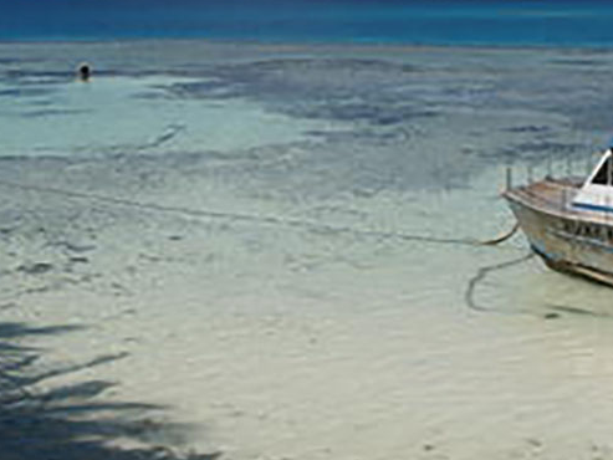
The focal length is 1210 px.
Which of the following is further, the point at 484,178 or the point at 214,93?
the point at 214,93

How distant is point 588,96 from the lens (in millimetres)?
44928

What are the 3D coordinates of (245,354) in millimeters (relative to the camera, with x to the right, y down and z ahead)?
(-674, 1394, 13559)

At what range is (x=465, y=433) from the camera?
11.2m

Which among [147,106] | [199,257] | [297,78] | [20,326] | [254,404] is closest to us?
[254,404]

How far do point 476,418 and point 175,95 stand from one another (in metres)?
34.7

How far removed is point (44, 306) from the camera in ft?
50.9

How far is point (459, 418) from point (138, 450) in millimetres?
3048

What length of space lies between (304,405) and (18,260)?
752 centimetres

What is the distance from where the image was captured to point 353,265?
17.7 metres

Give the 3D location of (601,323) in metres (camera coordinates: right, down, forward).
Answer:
(3.64, 1.16, 14.75)

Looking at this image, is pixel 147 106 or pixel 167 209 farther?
pixel 147 106

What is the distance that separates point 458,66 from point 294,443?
5142 centimetres

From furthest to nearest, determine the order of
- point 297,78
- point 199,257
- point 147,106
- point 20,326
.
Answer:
point 297,78 → point 147,106 → point 199,257 → point 20,326

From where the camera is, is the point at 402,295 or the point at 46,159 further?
the point at 46,159

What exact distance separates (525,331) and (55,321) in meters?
5.68

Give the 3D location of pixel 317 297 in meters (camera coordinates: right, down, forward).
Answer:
(0.15, 0.89, 15.91)

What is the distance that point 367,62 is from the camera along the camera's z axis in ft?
207

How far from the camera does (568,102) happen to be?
42.5m

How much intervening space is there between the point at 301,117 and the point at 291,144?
6.49 metres

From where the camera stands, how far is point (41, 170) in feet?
88.6

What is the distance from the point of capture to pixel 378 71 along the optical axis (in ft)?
187

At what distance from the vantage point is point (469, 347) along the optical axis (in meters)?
13.8
